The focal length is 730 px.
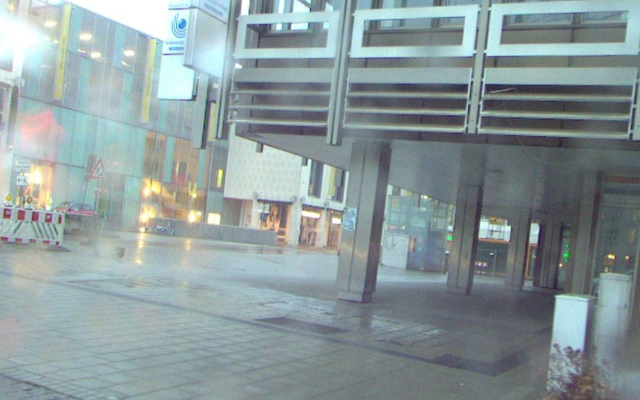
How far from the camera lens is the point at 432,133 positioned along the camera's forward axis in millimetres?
13339

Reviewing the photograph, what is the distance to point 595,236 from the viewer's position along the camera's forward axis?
15.1 m

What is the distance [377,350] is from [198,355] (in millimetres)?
2636

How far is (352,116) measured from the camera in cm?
1433

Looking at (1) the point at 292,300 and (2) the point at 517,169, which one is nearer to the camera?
(1) the point at 292,300

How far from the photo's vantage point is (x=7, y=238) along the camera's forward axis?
1957 cm

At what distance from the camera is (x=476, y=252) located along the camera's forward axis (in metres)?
21.4

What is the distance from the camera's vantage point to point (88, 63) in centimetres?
6338

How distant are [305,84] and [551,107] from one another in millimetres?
4374

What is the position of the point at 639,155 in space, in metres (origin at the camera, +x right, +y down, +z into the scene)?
(5.34, -0.69, 12.49)

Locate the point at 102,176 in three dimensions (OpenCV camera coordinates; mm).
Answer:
(-7504, -769, 25225)

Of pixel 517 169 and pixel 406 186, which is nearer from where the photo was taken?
pixel 517 169

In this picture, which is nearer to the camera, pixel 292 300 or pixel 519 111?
pixel 519 111

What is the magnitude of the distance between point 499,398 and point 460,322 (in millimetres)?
6099

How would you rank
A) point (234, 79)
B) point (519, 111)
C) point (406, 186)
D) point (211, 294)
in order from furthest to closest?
point (406, 186)
point (234, 79)
point (211, 294)
point (519, 111)

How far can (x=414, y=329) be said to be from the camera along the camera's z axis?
1165cm

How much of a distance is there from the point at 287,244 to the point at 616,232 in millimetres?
55894

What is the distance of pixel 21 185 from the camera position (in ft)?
71.3

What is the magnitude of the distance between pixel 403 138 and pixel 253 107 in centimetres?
294

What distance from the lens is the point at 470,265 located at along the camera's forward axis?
69.0 ft

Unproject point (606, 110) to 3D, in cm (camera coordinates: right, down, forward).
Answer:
(470, -140, 1229)

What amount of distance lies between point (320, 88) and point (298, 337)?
6475 mm

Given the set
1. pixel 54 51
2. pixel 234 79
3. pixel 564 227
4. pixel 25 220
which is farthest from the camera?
pixel 54 51
